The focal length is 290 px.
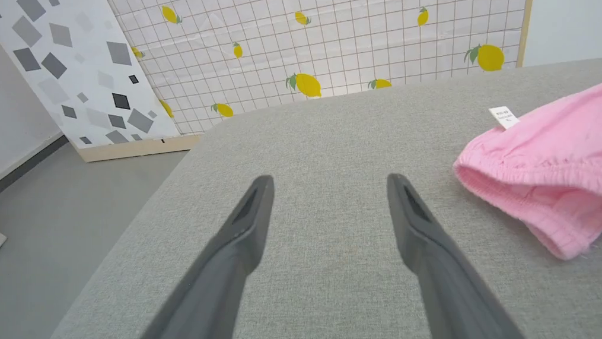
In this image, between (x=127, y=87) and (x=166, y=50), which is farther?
(x=127, y=87)

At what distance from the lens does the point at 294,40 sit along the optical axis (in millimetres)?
922

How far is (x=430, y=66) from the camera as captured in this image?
2.966 feet

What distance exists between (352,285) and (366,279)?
12mm

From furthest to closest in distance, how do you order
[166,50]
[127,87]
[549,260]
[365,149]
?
[127,87] > [166,50] > [365,149] > [549,260]

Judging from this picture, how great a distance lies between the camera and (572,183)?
6.56 inches

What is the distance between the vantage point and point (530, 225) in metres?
0.198

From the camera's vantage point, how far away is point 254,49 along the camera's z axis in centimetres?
95.9

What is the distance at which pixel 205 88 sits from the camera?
1077 mm

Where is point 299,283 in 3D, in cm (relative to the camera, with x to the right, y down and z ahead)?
(-0.1, 8.8, 22.8)

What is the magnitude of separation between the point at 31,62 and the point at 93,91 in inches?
9.63

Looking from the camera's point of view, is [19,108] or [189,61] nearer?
[189,61]

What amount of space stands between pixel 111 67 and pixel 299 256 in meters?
1.173

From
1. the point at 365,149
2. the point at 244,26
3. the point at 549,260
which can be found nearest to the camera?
the point at 549,260

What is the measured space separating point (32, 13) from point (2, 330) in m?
1.003

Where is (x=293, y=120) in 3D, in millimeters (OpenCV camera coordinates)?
(-11, -77, 445)

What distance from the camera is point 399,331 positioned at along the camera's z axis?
18.5cm

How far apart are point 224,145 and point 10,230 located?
1268mm

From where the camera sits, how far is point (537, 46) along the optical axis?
95.8cm

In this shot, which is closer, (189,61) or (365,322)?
(365,322)

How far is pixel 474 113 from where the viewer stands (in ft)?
1.089

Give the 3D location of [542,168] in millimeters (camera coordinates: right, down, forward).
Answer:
(164, -1, 184)

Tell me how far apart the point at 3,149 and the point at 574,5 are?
249.1 cm
